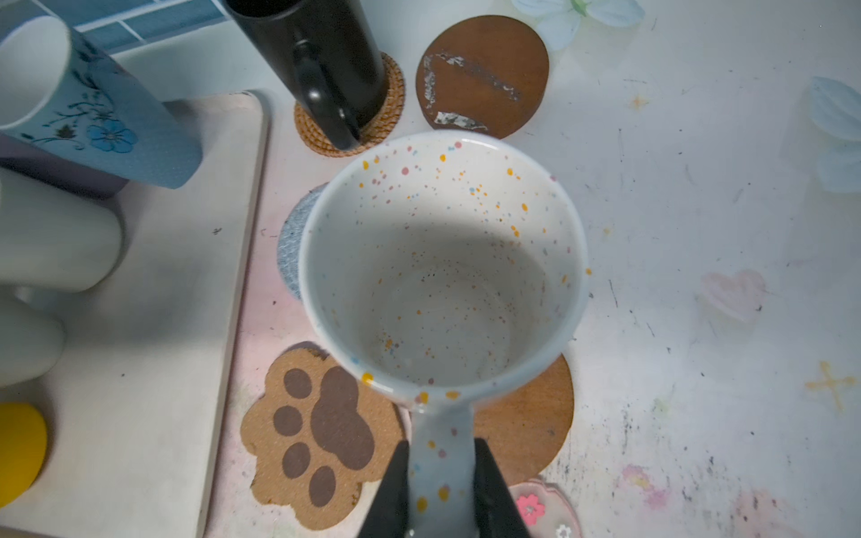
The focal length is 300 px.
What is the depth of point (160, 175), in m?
0.27
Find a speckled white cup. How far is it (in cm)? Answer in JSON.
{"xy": [405, 208], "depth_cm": 12.5}
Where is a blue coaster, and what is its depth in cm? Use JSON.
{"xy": [294, 225], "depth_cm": 26.0}
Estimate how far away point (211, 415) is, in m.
0.24
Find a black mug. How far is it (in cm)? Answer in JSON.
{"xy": [312, 38], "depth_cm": 19.0}
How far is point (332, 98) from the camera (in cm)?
19.5
